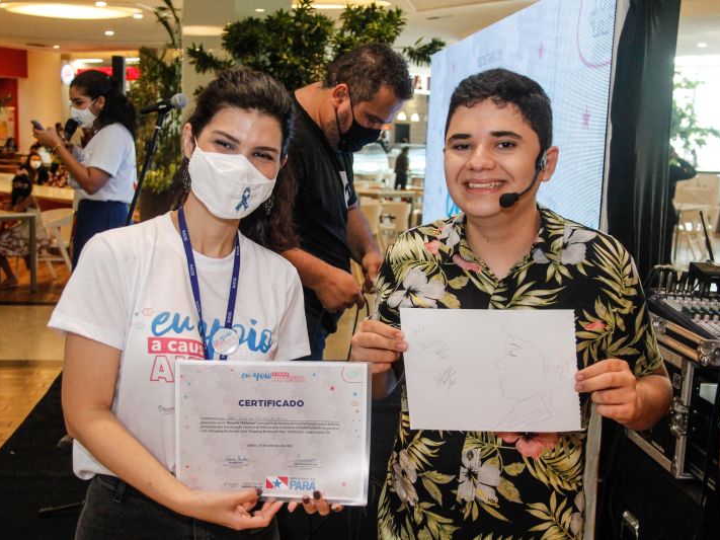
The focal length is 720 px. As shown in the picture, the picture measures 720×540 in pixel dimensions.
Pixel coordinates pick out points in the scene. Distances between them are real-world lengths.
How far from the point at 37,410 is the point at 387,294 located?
370 cm

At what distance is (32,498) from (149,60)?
4109 millimetres

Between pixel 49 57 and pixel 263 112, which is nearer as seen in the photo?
pixel 263 112

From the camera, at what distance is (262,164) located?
4.66ft

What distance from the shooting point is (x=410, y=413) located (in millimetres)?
1216

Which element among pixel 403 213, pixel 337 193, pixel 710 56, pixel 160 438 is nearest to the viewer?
pixel 160 438

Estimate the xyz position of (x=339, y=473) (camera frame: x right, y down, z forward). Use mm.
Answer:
(-33, 335, 1181)

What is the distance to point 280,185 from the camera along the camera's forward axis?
1631mm

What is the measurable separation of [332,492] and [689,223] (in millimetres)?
12561

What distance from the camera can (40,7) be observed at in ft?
41.2

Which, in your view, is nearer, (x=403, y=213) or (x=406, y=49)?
(x=406, y=49)

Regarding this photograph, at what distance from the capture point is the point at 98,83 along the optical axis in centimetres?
414

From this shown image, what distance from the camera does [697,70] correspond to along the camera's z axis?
15751mm

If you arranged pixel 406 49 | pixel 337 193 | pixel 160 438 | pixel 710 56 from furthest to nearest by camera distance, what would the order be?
pixel 710 56 > pixel 406 49 > pixel 337 193 > pixel 160 438

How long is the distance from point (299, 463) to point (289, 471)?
0.02 meters

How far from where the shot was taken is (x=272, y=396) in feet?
3.76

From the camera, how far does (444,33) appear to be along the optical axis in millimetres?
13690

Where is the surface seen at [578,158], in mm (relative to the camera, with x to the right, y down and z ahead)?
(855, -436, 2816)

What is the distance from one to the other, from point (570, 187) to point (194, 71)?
3.36 meters

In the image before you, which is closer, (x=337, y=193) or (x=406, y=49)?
(x=337, y=193)

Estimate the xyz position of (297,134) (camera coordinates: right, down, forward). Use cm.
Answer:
(-21, -45, 239)

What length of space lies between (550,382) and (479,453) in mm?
183

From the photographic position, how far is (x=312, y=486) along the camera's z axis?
1183mm
